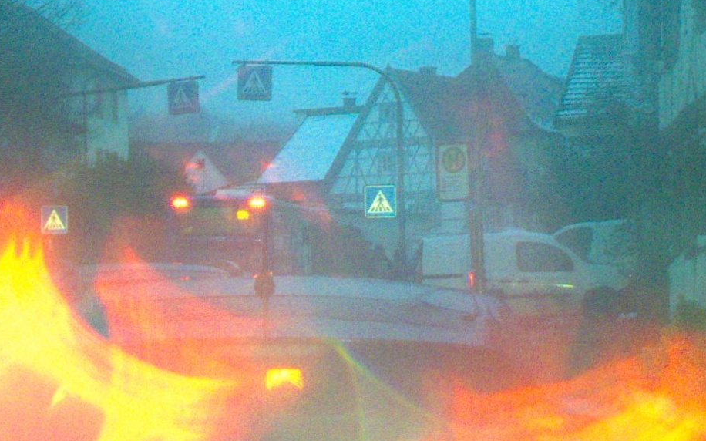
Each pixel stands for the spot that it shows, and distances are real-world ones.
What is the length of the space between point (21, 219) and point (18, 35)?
24883mm

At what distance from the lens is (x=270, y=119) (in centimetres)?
6332

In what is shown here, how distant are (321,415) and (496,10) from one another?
29.0 meters

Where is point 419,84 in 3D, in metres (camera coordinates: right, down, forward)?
(1.59, -3.23, 63.27)

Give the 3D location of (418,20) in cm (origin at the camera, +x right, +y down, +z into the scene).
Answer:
(158, -474, 6331)

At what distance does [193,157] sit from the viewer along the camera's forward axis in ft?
238

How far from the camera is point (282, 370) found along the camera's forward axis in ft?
16.7

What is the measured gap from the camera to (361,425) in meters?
5.02

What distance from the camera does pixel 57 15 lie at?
47.8 meters

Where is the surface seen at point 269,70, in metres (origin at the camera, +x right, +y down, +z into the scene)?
(-2.01, -3.58, 63.48)

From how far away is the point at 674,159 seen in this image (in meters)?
33.7

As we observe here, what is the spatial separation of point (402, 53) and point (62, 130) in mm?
12913

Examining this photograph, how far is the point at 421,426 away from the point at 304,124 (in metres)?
58.3

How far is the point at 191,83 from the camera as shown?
70512 mm

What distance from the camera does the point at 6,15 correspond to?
4767 cm

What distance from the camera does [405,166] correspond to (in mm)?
63293
